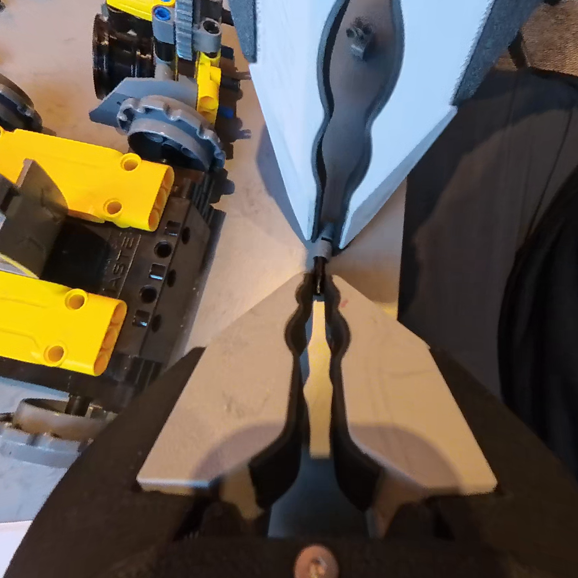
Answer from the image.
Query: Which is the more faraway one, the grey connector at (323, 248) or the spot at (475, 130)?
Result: the spot at (475, 130)
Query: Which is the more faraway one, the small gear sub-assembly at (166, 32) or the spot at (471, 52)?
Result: the small gear sub-assembly at (166, 32)
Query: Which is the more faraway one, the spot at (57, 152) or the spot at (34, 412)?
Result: the spot at (57, 152)
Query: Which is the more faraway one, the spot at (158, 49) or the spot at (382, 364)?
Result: the spot at (158, 49)
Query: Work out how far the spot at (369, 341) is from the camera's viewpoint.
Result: about 4 in
